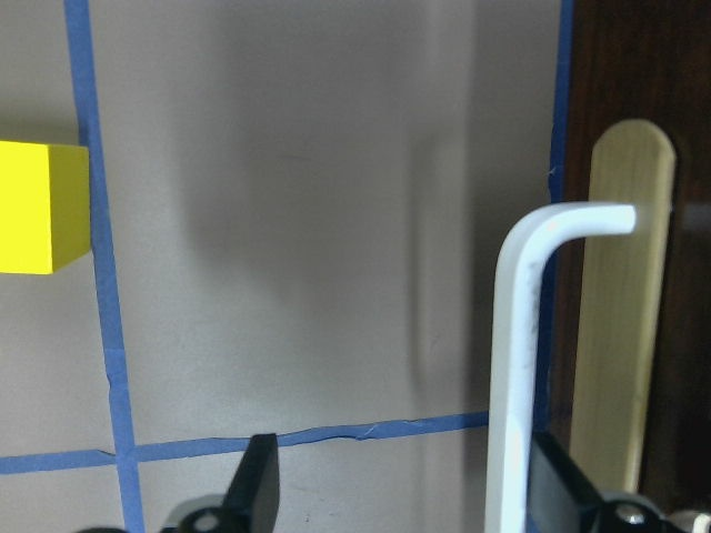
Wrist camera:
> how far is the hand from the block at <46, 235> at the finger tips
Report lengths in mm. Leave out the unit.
158
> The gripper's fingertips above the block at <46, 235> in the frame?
no
